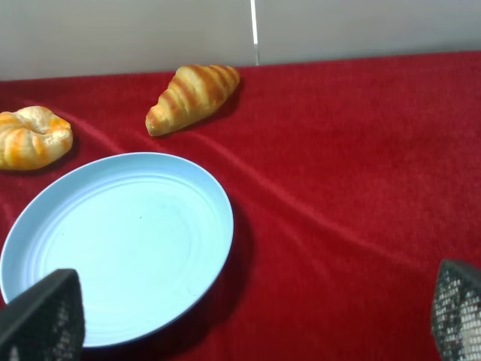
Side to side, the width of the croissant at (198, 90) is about 72 mm.
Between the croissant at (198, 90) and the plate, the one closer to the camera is the plate.
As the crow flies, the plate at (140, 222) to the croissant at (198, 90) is 191 mm.
